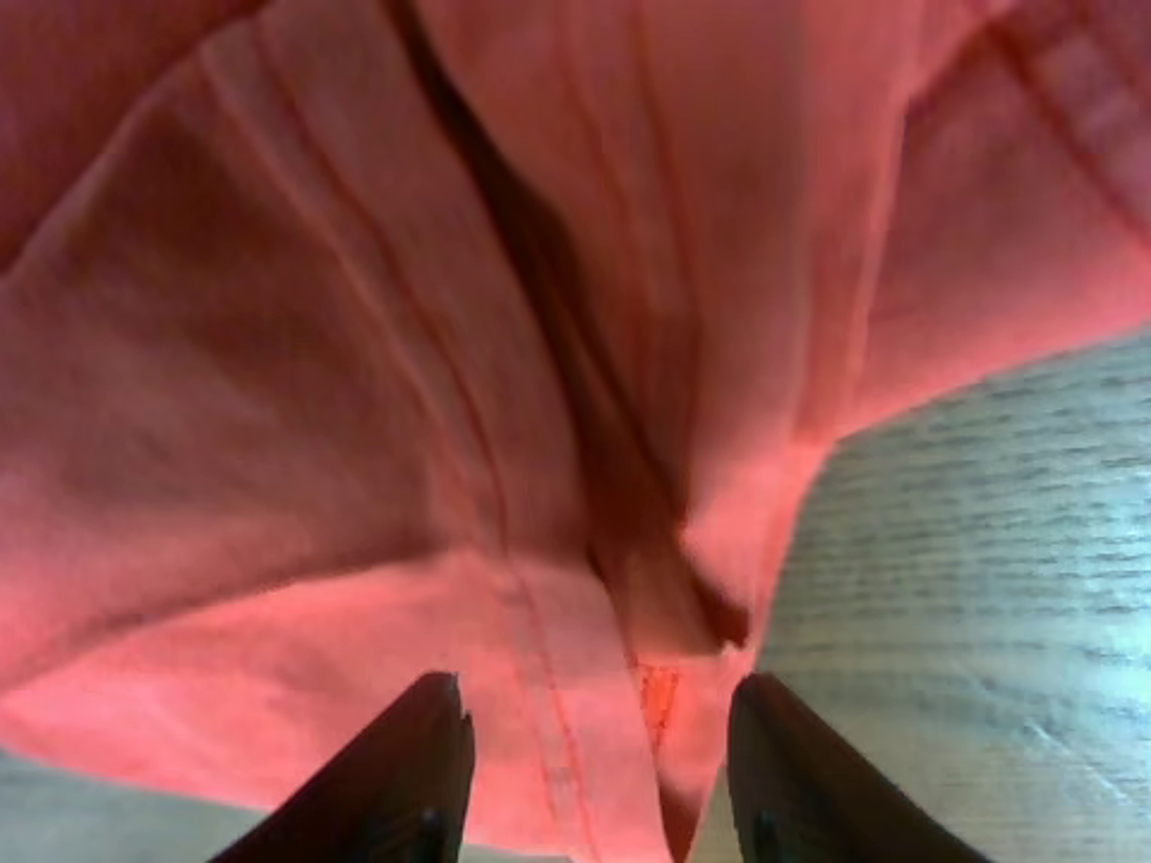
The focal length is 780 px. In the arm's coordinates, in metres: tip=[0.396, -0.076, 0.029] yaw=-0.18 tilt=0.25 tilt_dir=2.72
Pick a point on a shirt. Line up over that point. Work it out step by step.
Shirt: pixel (552, 456)
Going straight down, the gripper lands at: (645, 576)
Gap right in the picture ≈ -0.016 m
Gap up in the picture ≈ 0.019 m
Picture right, in the arm's axes = (cos(yaw), sin(yaw)) = (cos(-0.18), sin(-0.18)) = (0.984, -0.179)
Picture up, in the arm's axes = (-sin(yaw), cos(yaw)) = (0.179, 0.984)
Move = gap right * picture right + gap up * picture up = -0.016 * (0.984, -0.179) + 0.019 * (0.179, 0.984) = (-0.012, 0.022) m
New position = tip + move = (0.396, -0.076) + (-0.012, 0.022) = (0.384, -0.054) m
Distance to move = sqrt((-0.012)^2 + 0.022^2) = 0.025 m
Already lined up (within 0.02 m)? 0.025 >= 0.02, so no
